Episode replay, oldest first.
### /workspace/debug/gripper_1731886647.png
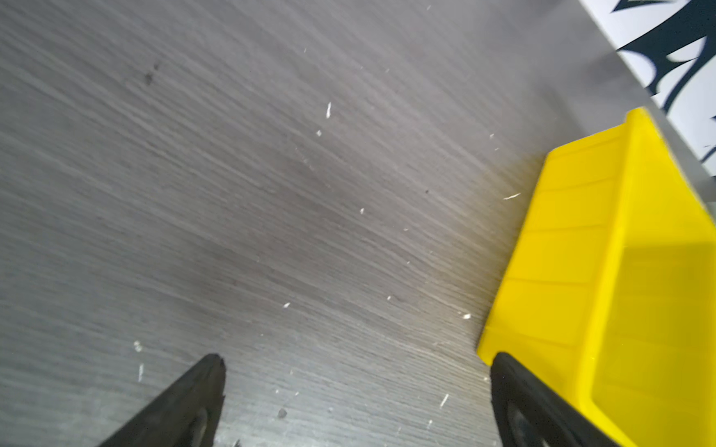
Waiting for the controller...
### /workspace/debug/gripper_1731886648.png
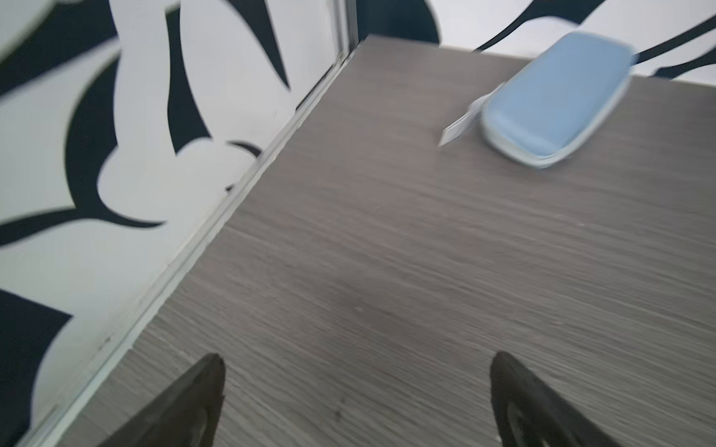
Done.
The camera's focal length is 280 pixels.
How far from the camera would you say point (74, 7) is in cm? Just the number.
17

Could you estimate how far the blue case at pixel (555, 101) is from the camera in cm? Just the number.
25

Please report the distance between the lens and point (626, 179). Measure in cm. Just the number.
25

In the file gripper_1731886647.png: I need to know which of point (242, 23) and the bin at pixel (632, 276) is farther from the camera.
bin at pixel (632, 276)

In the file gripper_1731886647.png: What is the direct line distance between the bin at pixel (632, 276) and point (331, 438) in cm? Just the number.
35

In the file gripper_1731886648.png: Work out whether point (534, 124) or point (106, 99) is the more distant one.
point (534, 124)

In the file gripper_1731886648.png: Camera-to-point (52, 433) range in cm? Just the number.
17

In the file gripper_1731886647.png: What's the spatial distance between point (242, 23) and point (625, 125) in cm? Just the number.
31

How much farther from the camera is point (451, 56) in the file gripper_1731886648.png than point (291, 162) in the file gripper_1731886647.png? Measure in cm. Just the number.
21

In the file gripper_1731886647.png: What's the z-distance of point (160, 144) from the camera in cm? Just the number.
14

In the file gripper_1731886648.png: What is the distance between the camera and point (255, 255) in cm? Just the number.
23

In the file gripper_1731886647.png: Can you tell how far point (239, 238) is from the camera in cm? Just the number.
15

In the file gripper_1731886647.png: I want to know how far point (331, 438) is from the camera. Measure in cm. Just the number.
16

